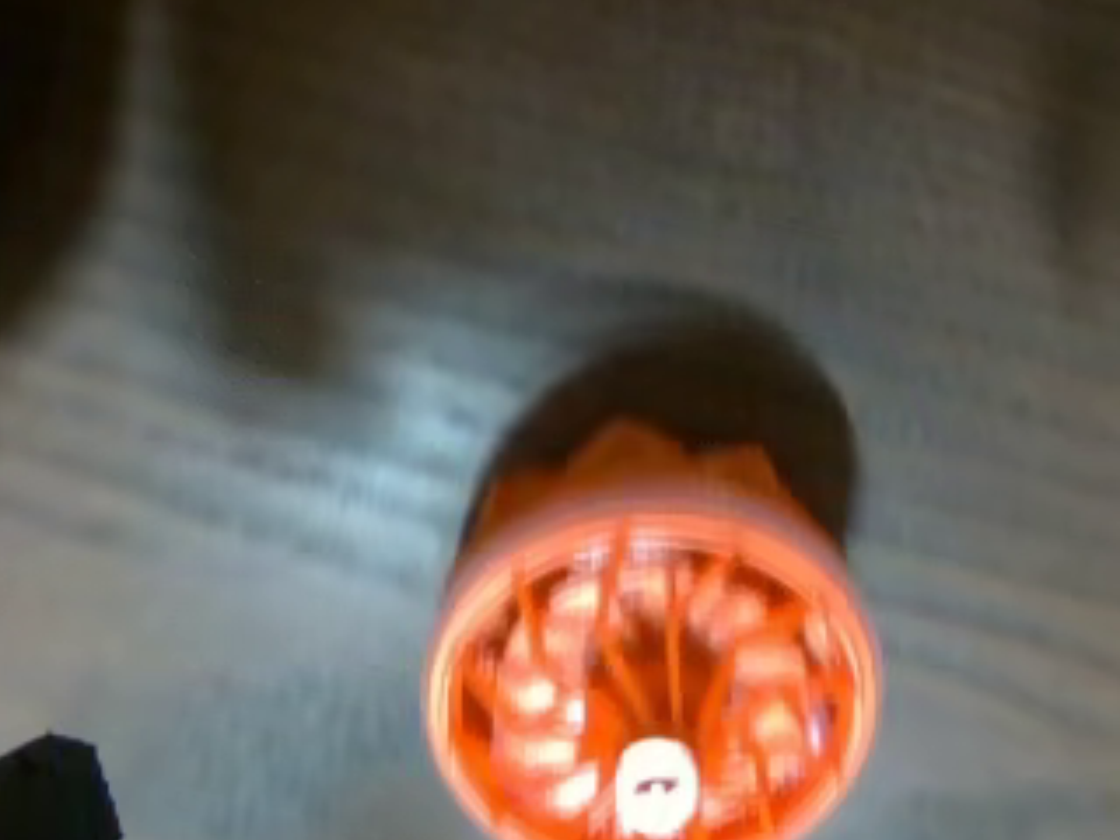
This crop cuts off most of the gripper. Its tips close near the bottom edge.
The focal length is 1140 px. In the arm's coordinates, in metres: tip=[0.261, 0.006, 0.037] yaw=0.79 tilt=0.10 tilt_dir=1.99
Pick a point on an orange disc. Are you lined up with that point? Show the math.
Orange disc: pixel (649, 694)
Where the gripper would land: (615, 628)
Error right in the image ≈ 0.003 m
Error up in the image ≈ -0.008 m
Image right, in the arm's axes = (cos(yaw), sin(yaw)) = (cos(0.79), sin(0.79)) = (0.704, 0.710)
Image up, in the arm's axes = (-sin(yaw), cos(yaw)) = (-0.710, 0.704)
Move = error right × image right + error up × image up = 0.003 × (0.704, 0.710) + (-0.008) × (-0.710, 0.704) = (0.008, -0.004) m
Goal = tip + move = (0.261, 0.006) + (0.008, -0.004) = (0.269, 0.002) m
Length of the move = √(0.008² + (-0.004)²) = 0.009 m
Lined up (within 0.02 m)? 0.009 < 0.02, so yes
